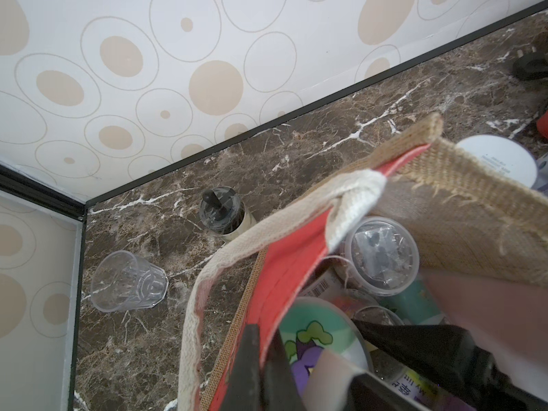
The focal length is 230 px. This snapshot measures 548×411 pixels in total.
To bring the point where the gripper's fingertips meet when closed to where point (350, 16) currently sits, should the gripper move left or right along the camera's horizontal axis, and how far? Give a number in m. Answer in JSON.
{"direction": "right", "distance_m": 0.139}

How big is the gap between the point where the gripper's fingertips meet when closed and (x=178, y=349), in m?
0.35

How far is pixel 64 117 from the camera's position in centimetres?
38.1

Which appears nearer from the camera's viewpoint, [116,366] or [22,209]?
[116,366]

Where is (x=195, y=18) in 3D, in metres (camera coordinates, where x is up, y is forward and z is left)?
(0.262, 0.337, 0.118)

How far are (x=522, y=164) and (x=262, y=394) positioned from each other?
368mm

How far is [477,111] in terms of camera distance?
424 millimetres

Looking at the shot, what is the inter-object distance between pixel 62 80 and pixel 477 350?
550mm

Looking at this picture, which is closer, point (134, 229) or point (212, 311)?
point (212, 311)

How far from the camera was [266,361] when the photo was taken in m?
0.07

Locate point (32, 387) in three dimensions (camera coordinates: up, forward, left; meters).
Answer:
(-0.291, 0.365, 0.412)

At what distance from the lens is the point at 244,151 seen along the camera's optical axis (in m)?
0.49

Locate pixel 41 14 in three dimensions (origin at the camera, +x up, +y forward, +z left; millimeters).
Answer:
(228, 273, 296)

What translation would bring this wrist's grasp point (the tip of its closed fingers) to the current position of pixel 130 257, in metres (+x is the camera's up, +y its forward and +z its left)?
(-0.026, 0.254, 0.221)

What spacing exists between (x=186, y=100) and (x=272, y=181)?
0.22 meters

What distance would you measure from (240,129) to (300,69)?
0.565 ft

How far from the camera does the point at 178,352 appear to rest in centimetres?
35.8

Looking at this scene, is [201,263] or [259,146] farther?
[259,146]

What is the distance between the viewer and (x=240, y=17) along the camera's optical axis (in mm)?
356

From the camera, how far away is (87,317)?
16.12 inches

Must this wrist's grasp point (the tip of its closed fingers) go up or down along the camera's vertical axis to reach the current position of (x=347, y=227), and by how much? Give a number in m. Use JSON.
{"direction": "up", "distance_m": 0.043}

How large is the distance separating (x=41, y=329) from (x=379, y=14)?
83.1 centimetres

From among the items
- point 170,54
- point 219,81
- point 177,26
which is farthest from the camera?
point 219,81

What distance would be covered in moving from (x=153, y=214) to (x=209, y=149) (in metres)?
0.18

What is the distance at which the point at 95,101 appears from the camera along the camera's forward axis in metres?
0.38

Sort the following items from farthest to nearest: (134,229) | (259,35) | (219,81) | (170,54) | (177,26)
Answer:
(134,229) > (219,81) > (259,35) > (170,54) > (177,26)

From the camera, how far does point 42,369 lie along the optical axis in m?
0.39
